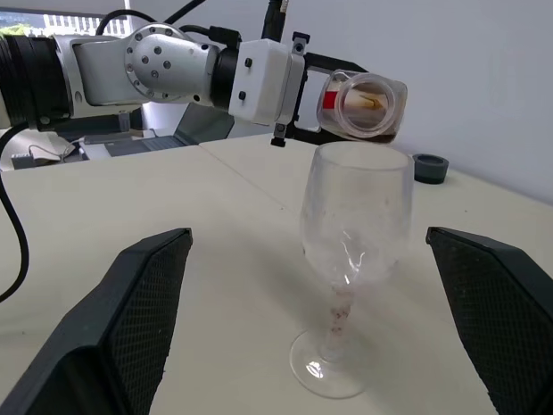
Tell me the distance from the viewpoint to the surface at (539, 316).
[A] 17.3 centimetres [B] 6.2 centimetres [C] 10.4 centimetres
B
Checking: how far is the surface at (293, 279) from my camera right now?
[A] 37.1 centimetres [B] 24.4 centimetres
A
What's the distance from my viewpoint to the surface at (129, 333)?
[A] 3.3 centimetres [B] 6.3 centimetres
B
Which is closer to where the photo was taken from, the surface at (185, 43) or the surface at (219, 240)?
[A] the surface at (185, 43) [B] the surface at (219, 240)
A
